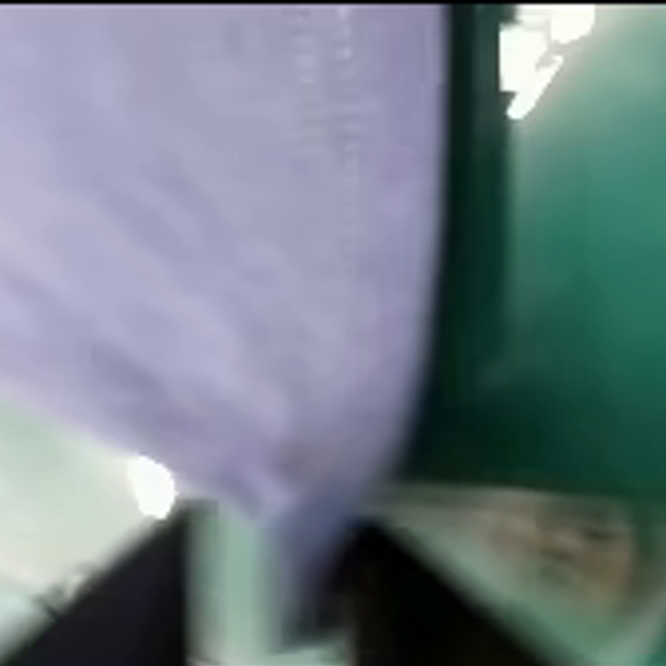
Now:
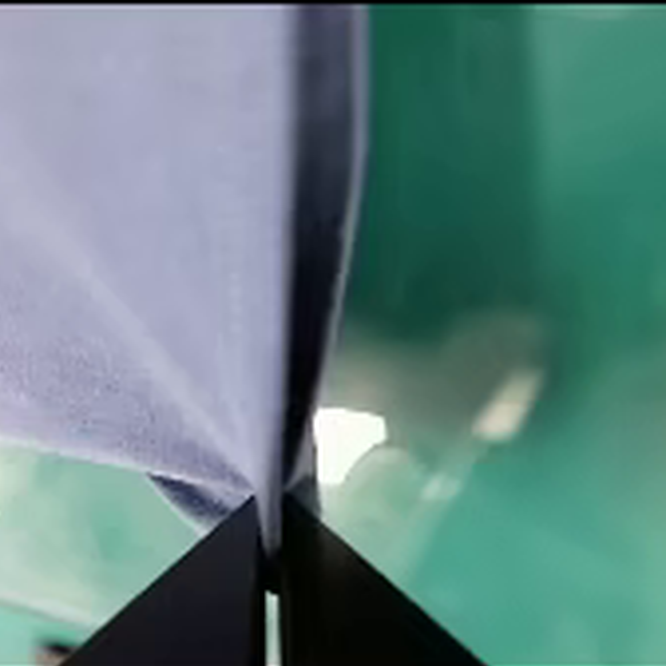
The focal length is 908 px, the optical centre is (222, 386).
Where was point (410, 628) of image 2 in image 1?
on the gripper
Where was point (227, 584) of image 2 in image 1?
on the gripper
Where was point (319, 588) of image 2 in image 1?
on the gripper
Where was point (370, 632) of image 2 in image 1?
on the gripper
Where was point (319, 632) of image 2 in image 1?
on the gripper
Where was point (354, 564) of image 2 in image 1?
on the gripper
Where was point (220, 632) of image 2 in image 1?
on the gripper
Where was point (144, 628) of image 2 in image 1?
on the gripper
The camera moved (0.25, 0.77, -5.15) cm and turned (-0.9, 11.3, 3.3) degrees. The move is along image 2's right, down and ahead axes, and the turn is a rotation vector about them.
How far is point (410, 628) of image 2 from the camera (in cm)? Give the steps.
Same point in image 1: it moves with the camera, so can't triangulate
Estimated depth ≈ 11.2 cm
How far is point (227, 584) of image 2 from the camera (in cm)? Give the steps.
Same point in image 1: it moves with the camera, so can't triangulate
Estimated depth ≈ 12.7 cm
